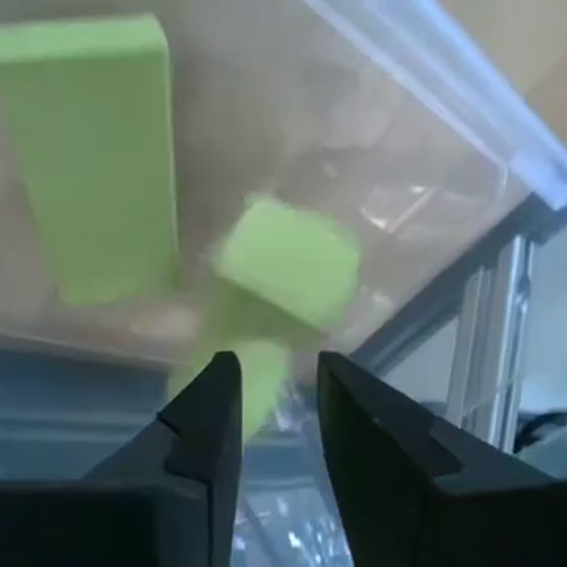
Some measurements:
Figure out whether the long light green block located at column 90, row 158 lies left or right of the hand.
Left, no doubt.

